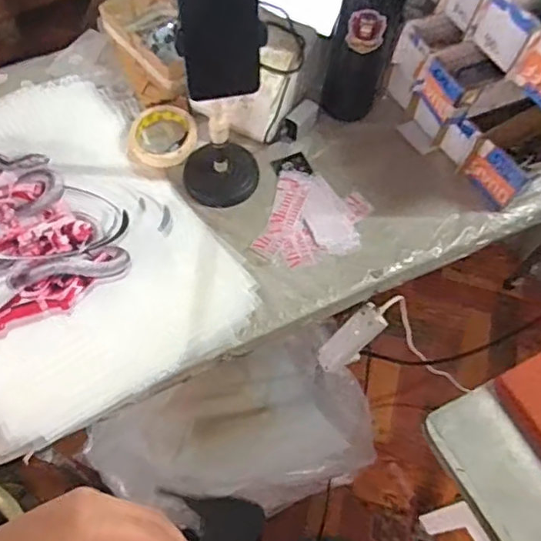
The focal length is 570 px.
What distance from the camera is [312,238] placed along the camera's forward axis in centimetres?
79.2

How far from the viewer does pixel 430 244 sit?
803 millimetres

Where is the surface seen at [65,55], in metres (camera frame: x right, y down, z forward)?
(-0.351, -0.365, 0.954)

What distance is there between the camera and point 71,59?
94.3 centimetres

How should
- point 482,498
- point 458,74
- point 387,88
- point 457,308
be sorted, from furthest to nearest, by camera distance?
point 457,308
point 387,88
point 458,74
point 482,498

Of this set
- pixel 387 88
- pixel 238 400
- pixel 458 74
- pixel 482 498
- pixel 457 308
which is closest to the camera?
pixel 482 498

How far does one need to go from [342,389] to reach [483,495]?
0.590 metres

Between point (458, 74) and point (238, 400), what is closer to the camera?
point (458, 74)

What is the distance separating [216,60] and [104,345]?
349mm

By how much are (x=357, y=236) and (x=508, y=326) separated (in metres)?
1.102

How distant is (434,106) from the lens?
31.59 inches

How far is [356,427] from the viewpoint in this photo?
111.6 centimetres

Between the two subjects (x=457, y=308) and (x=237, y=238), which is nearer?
(x=237, y=238)

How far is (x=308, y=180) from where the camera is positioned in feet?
2.779

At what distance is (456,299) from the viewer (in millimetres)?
1765

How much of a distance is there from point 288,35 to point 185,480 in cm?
82.4

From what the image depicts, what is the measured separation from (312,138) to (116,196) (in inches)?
12.08

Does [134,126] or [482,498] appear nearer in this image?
[482,498]

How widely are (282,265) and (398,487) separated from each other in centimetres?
84.9

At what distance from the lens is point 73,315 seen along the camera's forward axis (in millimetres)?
705

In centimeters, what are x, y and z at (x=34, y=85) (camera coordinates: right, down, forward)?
(-38.6, -30.0, 90.4)

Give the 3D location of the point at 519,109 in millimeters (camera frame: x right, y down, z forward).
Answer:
(325, -212, 806)

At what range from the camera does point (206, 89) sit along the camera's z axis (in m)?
0.596
